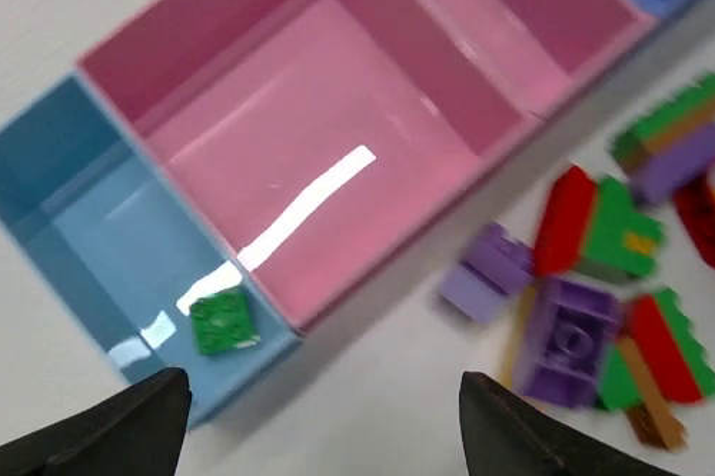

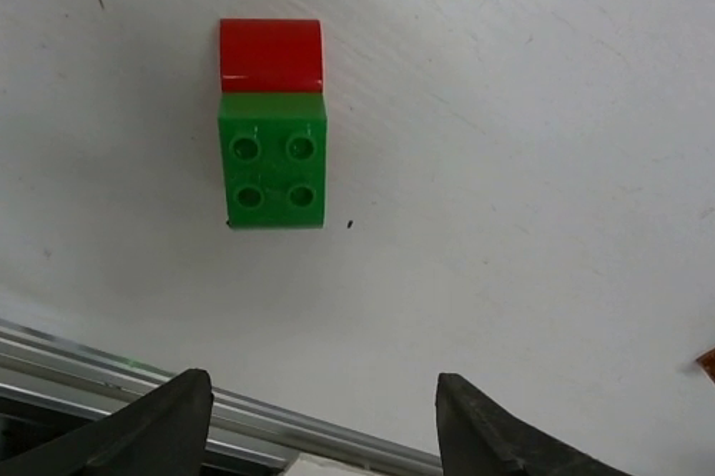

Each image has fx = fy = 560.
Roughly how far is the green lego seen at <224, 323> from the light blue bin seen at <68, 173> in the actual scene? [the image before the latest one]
Around 0.130 meters.
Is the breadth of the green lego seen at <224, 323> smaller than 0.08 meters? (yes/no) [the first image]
Yes
